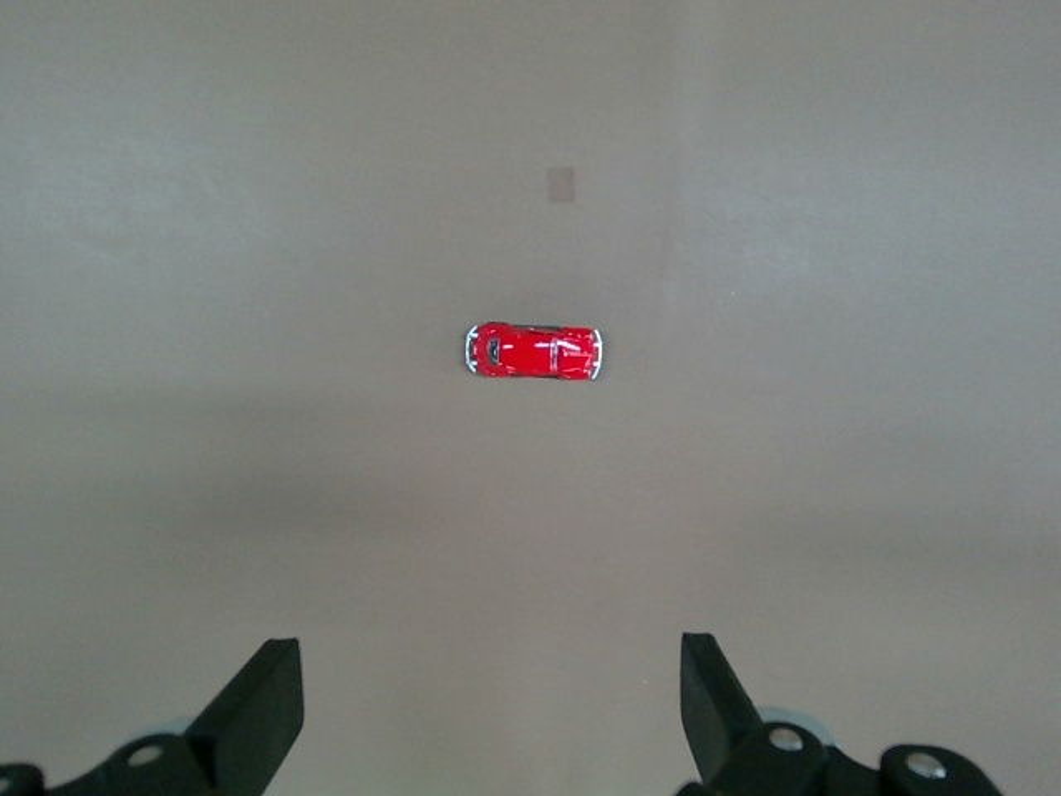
lens-to-car distance: 542 mm
object length the car: 118 mm
width across the car: 44 mm
